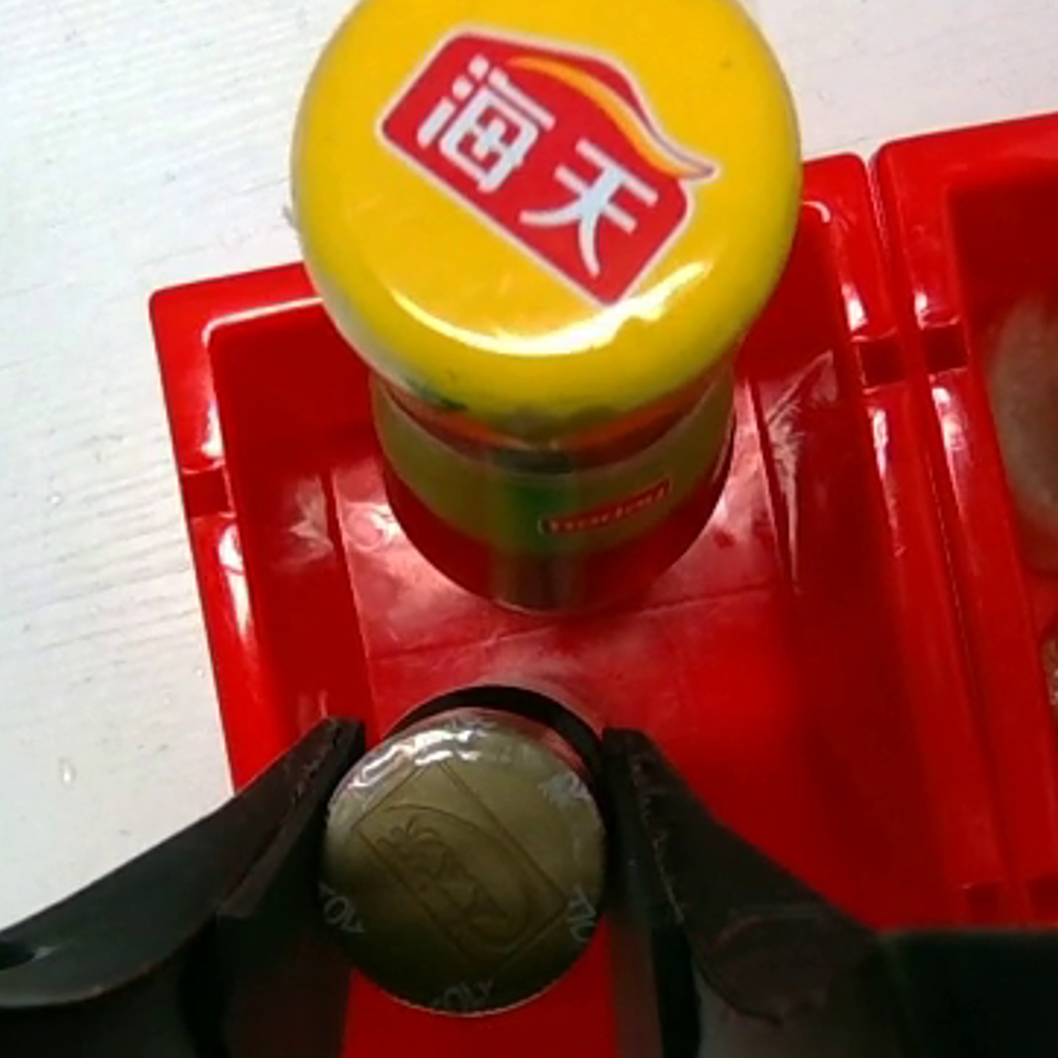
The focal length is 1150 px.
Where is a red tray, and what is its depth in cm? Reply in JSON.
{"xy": [790, 661], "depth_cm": 25.4}
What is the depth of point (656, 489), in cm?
11.7
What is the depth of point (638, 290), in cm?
7.0
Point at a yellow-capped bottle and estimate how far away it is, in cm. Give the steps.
Location: (550, 141)
Endpoints: (293, 190), (748, 319)
Size in the image = √((748 − 293)² + (319 − 190)²) = 473 px
Actual size ≈ 3.0 cm
Distance from the camera = focal length × actual size ÷ size in the image = 1150 × 3.0 ÷ 473 = 7.3 cm
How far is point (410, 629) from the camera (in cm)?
26.0
